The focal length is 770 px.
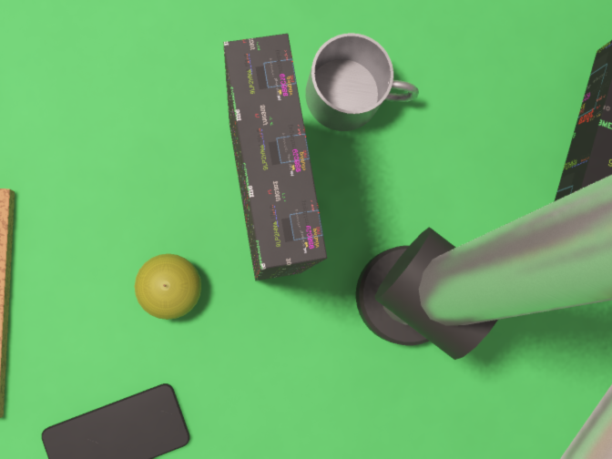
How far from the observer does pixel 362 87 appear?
920 millimetres

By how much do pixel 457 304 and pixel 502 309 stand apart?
0.064 metres

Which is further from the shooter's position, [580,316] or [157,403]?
[580,316]

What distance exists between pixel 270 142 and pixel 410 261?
0.565 ft

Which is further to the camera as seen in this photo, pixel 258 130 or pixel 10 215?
pixel 10 215

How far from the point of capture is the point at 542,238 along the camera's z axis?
44.6 centimetres

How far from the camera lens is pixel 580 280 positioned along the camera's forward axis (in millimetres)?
421

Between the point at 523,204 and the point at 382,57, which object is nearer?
the point at 382,57

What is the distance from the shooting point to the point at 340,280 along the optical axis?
0.899 meters

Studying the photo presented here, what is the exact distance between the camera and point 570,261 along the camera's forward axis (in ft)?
1.369

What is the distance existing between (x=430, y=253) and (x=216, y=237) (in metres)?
0.295

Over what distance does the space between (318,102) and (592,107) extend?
326mm

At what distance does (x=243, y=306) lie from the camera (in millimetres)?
887

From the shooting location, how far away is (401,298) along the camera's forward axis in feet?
2.282

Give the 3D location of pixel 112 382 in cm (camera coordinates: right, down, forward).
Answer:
(-21.7, 17.1, 86.7)

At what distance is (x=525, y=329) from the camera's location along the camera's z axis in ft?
2.989

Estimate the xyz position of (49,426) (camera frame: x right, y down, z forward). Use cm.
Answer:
(-28.2, 21.7, 85.0)
